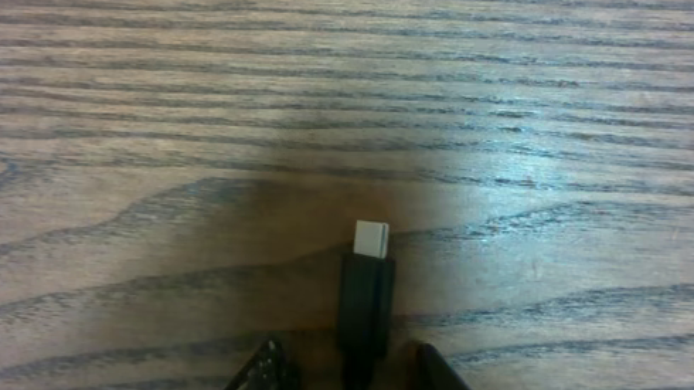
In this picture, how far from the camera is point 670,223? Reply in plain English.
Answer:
Around 9.5 cm.
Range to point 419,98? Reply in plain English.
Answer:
I'd estimate 10.3 cm.
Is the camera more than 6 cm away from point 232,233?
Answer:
yes
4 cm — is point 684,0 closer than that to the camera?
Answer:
no
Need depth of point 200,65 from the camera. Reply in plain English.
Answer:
10.7 cm.
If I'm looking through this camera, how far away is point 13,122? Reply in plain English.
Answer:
It's 11.1 cm away.
